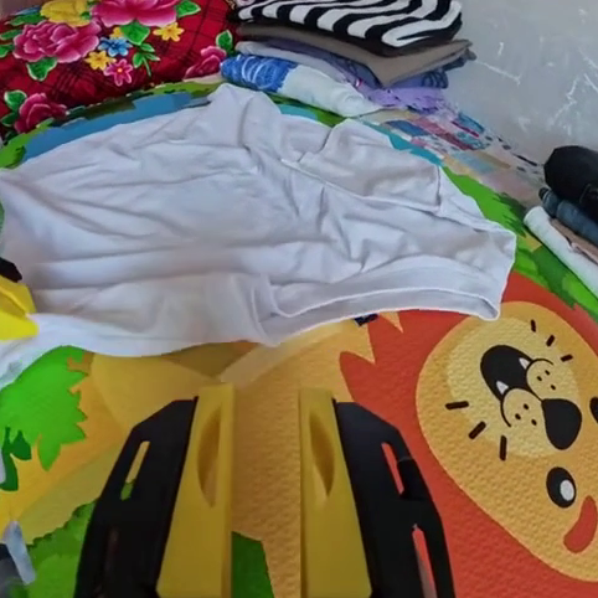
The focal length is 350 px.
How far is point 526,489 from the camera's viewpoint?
232 millimetres

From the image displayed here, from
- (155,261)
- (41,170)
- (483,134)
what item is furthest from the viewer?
(483,134)

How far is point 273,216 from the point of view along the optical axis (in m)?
0.438

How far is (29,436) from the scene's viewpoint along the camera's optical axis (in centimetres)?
23.1

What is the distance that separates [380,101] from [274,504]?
87.2cm

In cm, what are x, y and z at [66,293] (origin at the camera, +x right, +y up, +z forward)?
(-24.3, 1.8, 32.3)

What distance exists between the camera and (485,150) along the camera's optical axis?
2.642 feet

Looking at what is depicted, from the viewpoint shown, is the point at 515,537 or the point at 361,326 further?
the point at 361,326

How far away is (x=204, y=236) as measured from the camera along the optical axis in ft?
1.308

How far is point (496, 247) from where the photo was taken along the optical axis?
0.410 metres

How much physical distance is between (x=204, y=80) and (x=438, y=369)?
107.0cm

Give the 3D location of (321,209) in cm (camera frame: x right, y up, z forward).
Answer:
(2.9, 11.1, 43.4)

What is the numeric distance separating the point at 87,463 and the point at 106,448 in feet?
0.066

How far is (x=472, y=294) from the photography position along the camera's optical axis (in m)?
0.358

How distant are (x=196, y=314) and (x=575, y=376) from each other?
1.369 ft

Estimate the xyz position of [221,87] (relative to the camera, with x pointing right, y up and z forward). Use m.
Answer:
(-0.161, 0.493, 0.737)

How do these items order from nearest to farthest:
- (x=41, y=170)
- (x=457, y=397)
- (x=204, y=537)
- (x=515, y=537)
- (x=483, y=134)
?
(x=204, y=537) → (x=515, y=537) → (x=457, y=397) → (x=41, y=170) → (x=483, y=134)

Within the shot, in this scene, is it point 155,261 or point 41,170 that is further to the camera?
point 41,170

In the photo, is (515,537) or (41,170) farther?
(41,170)

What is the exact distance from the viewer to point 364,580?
0.051 m

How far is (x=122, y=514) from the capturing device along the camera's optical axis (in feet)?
0.195

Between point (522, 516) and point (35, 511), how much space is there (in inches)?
15.84

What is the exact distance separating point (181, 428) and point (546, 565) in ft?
1.009
